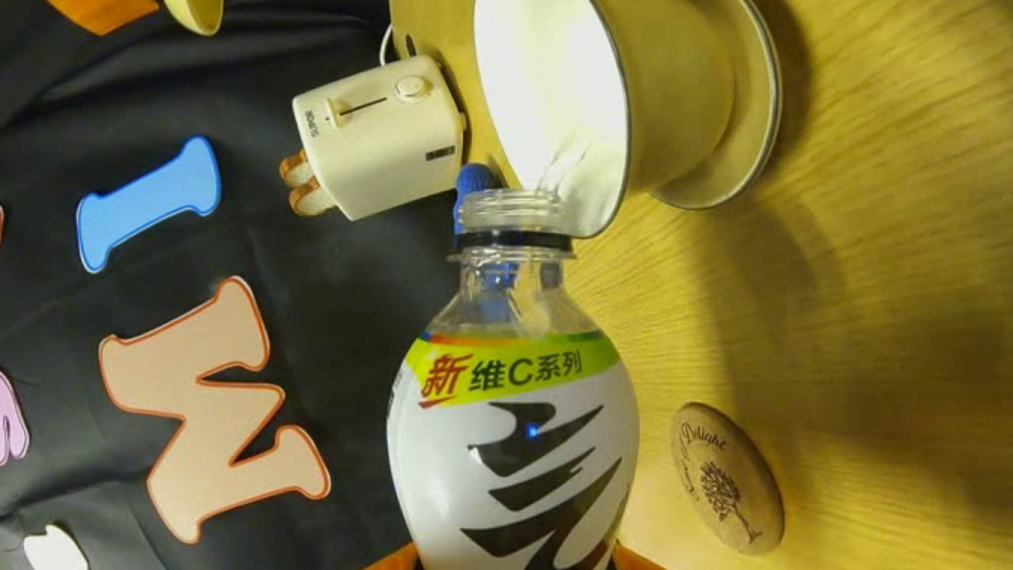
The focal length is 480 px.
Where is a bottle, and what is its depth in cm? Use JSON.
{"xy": [511, 403], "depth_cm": 8.5}
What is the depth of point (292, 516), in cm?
67.9
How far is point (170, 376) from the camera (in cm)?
63.0
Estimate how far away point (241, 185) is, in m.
0.645
